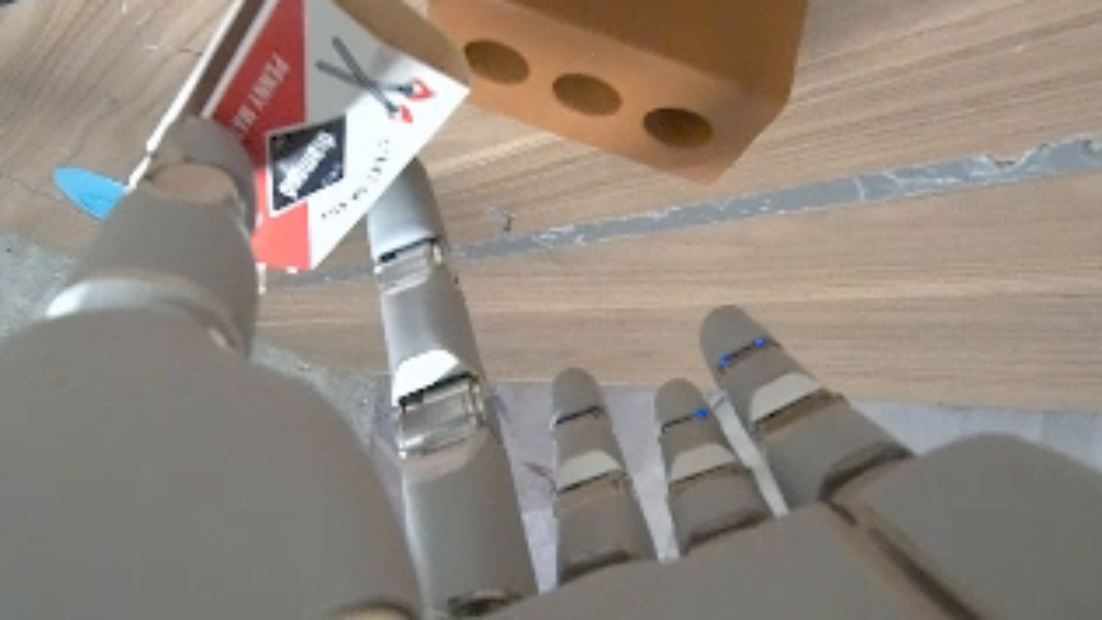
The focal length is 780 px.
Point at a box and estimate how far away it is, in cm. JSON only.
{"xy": [309, 103], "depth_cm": 12.5}
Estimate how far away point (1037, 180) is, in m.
0.27
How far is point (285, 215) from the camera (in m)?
0.14
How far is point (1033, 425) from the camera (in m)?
0.47
